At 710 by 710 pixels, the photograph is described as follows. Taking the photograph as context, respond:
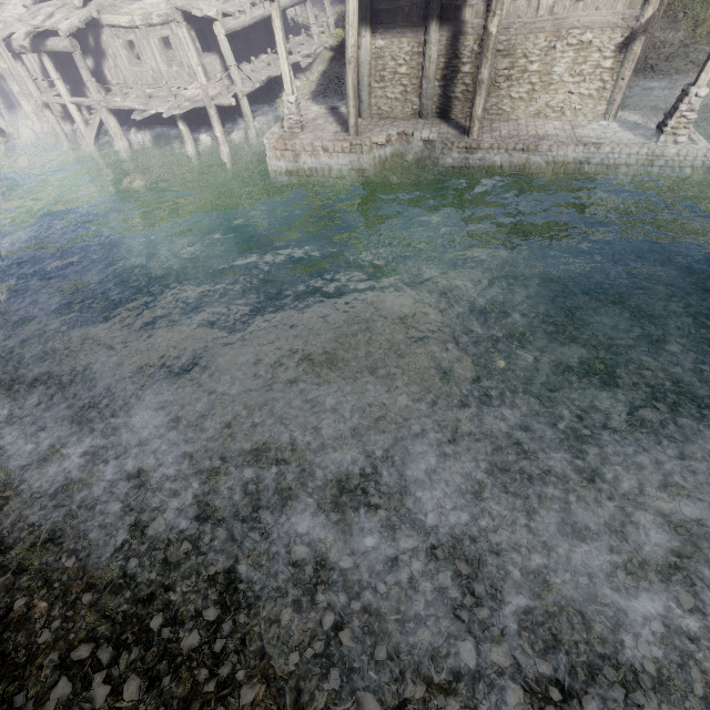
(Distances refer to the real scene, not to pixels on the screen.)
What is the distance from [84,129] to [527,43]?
2215 centimetres

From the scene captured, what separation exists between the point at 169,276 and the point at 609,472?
12.7m

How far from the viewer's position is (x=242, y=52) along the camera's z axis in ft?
63.6

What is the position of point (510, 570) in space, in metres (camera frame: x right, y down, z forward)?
(2.23, 3.09, 5.08)

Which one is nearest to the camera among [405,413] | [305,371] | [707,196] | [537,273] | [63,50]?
[405,413]

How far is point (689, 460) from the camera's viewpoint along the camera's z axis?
6.16m

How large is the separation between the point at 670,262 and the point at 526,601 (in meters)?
10.0

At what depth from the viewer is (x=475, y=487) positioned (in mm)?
6004

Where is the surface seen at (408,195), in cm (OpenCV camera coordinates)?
(207, -611, 1362)

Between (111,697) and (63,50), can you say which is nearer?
(111,697)

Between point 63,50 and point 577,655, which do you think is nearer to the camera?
point 577,655

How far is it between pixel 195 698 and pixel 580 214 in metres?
14.8

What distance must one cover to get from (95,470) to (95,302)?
6.56 meters

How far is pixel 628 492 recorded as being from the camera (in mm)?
5852

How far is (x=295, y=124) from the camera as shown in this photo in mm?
14773

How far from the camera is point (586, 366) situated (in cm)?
775

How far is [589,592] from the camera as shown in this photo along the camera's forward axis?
4832 mm

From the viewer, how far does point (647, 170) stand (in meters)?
12.5

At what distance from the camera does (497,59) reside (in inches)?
525

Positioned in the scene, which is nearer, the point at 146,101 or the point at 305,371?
the point at 305,371

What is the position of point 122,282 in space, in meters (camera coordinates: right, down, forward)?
(-7.62, -2.38, 11.63)

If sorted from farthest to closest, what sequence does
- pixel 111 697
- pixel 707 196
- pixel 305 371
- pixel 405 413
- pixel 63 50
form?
1. pixel 63 50
2. pixel 707 196
3. pixel 305 371
4. pixel 405 413
5. pixel 111 697

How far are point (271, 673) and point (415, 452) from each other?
3772 millimetres
